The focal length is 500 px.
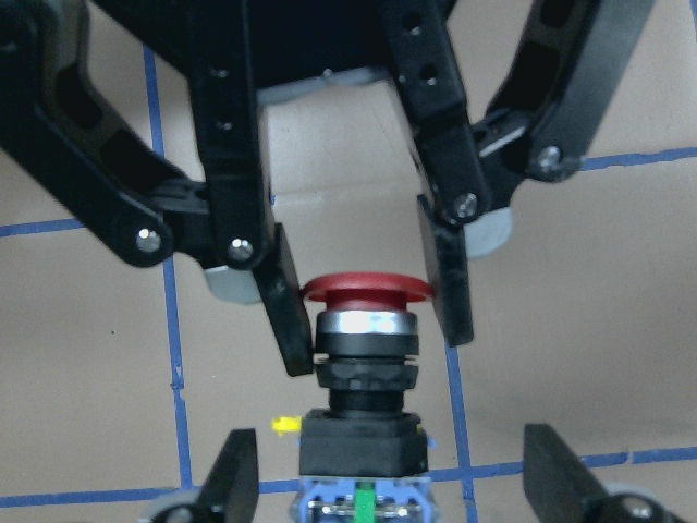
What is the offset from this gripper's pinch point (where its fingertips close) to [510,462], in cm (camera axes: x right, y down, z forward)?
(11.6, 10.7, 25.2)

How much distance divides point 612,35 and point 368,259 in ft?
1.114

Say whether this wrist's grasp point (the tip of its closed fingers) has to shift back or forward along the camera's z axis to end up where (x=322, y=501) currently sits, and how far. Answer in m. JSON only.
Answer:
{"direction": "back", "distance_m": 0.052}

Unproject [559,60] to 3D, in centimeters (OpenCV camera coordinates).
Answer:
(4.2, -4.1, 10.3)

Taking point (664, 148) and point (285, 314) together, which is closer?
point (285, 314)

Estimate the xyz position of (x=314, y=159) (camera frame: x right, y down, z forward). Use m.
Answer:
(-0.036, -0.086, 0.439)

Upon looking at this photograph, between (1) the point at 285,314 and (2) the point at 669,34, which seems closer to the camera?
(1) the point at 285,314

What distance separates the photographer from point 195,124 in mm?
94

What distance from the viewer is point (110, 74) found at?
45.9 centimetres

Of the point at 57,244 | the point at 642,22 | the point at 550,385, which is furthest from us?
the point at 57,244

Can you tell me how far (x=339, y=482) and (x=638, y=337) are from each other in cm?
37.3

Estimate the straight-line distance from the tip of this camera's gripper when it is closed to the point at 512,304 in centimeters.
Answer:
28.6

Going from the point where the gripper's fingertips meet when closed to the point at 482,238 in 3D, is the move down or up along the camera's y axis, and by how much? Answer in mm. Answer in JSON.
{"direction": "up", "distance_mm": 65}

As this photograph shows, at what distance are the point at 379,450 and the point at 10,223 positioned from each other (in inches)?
18.51

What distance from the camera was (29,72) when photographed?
91mm

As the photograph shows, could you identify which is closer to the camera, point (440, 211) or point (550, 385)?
point (440, 211)

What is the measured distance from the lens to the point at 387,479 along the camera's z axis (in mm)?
125

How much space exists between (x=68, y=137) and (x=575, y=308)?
1.315 feet

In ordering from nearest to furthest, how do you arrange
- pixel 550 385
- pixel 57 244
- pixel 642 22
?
1. pixel 642 22
2. pixel 550 385
3. pixel 57 244

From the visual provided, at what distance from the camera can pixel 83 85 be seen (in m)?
0.106

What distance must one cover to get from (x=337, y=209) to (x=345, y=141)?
60 mm

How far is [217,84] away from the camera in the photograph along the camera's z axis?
91 millimetres

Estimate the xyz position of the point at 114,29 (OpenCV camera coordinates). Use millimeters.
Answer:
(-221, -210, 461)

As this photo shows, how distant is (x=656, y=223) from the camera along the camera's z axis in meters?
0.411

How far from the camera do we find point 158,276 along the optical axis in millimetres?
445

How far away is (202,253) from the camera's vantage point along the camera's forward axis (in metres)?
0.115

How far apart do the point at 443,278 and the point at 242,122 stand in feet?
0.196
